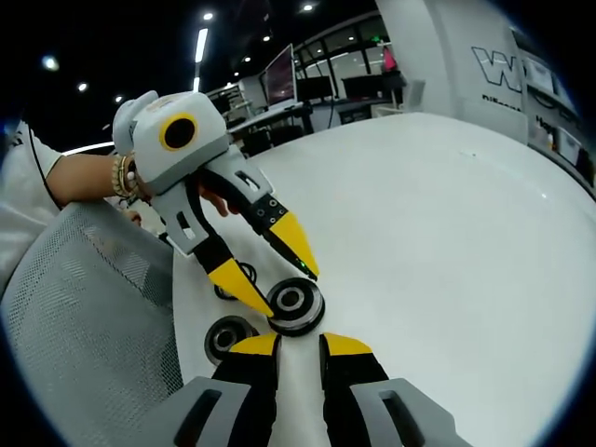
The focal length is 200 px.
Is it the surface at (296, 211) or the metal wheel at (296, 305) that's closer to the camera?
metal wheel at (296, 305)
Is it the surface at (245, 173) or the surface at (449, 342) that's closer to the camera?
surface at (449, 342)
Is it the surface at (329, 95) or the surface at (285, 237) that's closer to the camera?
surface at (285, 237)
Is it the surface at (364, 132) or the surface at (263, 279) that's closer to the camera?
surface at (263, 279)
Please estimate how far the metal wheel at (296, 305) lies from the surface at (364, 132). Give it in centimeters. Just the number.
53.5
